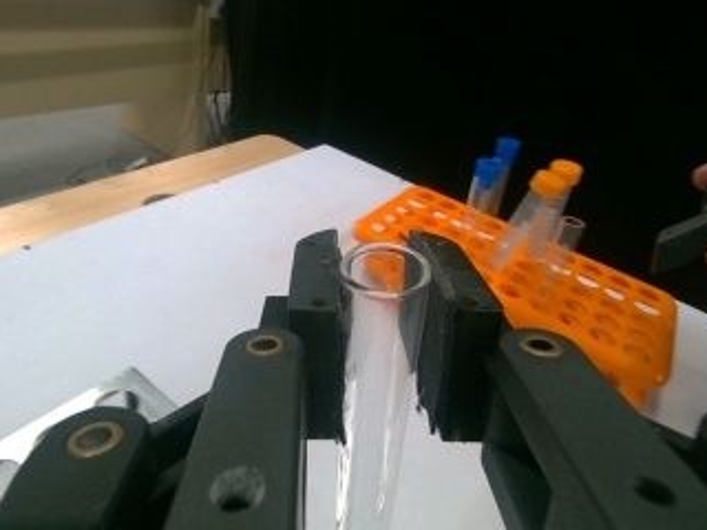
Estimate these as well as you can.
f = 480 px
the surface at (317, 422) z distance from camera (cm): 8
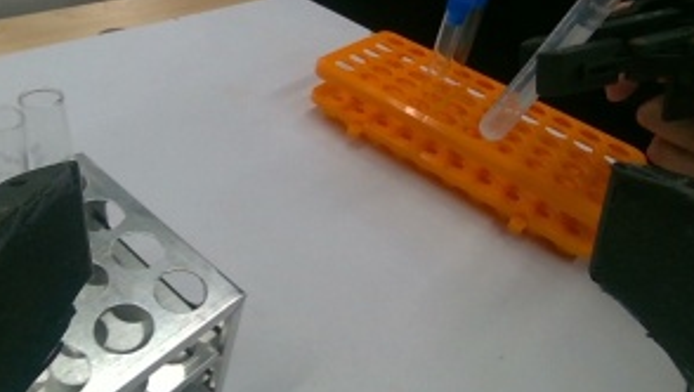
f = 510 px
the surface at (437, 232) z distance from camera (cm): 36
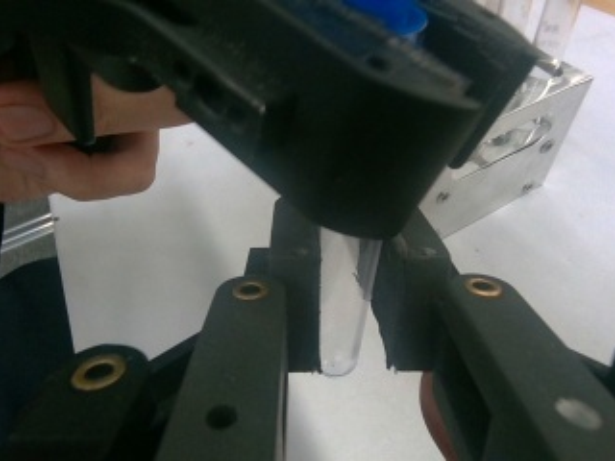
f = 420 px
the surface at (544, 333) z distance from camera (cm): 6
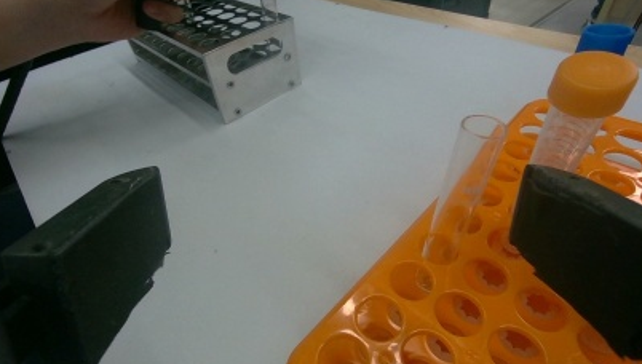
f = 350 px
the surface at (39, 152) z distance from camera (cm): 34
